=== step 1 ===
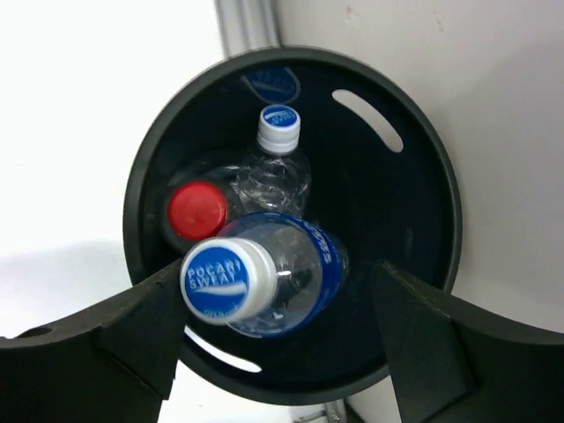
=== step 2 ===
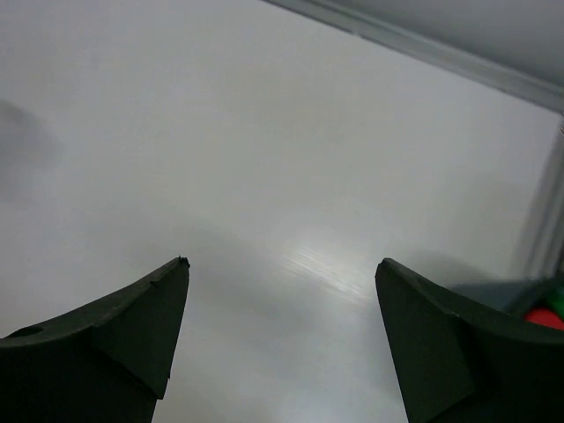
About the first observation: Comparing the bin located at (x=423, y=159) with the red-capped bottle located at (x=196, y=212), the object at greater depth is the bin.
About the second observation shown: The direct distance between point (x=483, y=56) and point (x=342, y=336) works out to 0.51 m.
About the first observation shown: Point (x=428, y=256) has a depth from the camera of 0.23 m.
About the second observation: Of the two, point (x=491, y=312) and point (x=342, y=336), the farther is point (x=342, y=336).
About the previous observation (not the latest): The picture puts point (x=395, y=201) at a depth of 0.26 m.
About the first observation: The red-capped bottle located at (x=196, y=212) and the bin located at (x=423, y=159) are 0.15 m apart.
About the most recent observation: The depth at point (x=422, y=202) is 0.52 m.
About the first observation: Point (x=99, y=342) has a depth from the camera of 0.07 m.
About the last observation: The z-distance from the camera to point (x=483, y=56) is 0.57 m.
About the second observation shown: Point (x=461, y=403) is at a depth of 0.08 m.
